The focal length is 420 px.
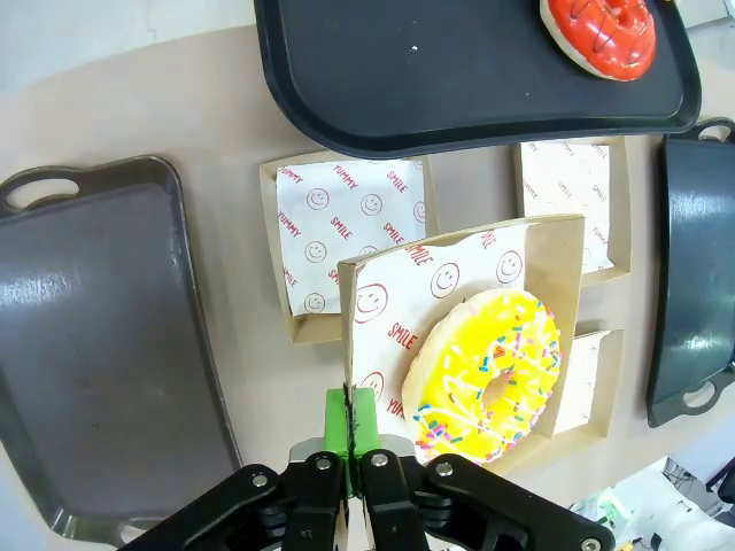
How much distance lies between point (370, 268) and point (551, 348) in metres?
0.10

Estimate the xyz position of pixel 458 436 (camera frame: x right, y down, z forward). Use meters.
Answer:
(0.046, 0.071, 0.181)

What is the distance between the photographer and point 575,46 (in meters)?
0.19

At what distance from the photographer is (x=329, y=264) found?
1.144 ft

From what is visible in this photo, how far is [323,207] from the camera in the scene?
0.34 metres

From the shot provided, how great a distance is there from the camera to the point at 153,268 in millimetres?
323

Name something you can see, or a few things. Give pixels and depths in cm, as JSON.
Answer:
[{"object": "yellow donut", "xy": [488, 372], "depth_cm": 17.7}, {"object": "box", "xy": [571, 299], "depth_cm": 19.8}]

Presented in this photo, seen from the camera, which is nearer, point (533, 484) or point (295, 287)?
point (295, 287)

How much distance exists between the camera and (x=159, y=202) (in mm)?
314

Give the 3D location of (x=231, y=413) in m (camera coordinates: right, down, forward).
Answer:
(-0.121, 0.122, 0.366)

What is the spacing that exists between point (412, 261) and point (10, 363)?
41.7cm

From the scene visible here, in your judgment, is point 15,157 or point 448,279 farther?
point 15,157

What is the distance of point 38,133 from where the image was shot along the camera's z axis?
28.1 cm

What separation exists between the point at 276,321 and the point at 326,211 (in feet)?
0.34

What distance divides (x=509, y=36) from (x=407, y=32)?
0.208 feet

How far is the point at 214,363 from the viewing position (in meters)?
0.35

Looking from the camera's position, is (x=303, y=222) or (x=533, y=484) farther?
(x=533, y=484)

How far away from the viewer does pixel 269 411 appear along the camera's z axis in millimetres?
371
